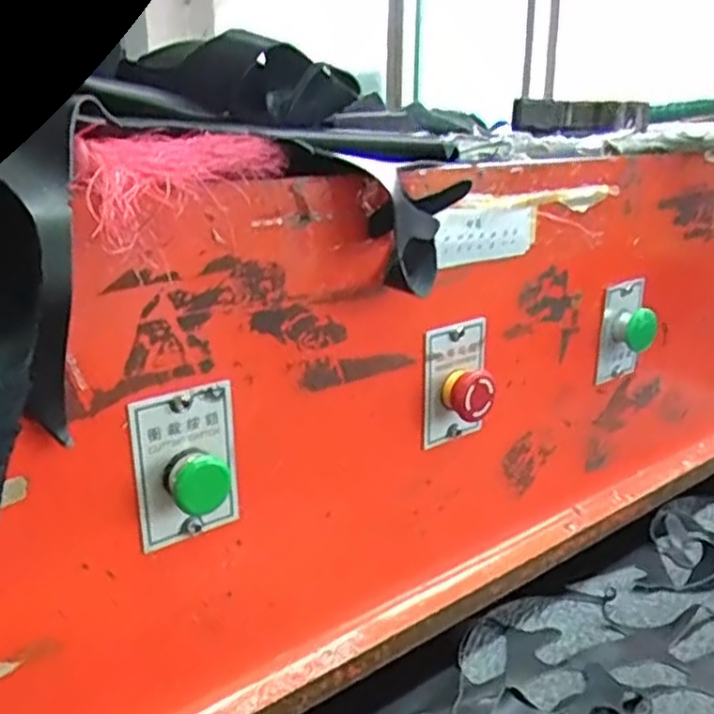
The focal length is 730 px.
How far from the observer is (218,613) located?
457 mm

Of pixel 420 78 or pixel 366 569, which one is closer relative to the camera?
pixel 366 569

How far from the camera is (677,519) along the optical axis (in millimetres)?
765

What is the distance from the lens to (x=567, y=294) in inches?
23.09

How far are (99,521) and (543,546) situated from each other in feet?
1.30

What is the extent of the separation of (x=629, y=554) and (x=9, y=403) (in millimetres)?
633

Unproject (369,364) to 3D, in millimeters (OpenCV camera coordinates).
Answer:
(8, 5, 478)

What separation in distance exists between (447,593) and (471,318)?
21.7 cm

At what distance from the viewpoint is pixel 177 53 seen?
1.621 feet

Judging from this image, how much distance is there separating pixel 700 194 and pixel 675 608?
1.218 ft

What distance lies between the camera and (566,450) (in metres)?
0.65

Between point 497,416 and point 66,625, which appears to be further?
point 497,416

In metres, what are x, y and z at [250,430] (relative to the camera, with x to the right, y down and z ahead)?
(-0.063, 0.043, 0.431)

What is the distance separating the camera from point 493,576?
59.8 centimetres

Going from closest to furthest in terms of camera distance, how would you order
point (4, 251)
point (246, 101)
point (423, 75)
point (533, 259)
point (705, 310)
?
point (4, 251) → point (246, 101) → point (533, 259) → point (705, 310) → point (423, 75)

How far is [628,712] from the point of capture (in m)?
0.54

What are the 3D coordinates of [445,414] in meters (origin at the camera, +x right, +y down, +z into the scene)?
(0.065, 0.042, 0.536)

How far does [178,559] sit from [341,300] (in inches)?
7.10

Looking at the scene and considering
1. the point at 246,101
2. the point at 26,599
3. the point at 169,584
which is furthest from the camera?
the point at 246,101

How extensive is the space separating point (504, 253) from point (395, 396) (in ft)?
0.43

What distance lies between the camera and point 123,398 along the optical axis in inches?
14.92

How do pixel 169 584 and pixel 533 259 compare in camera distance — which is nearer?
pixel 169 584

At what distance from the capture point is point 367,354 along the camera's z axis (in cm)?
47.5
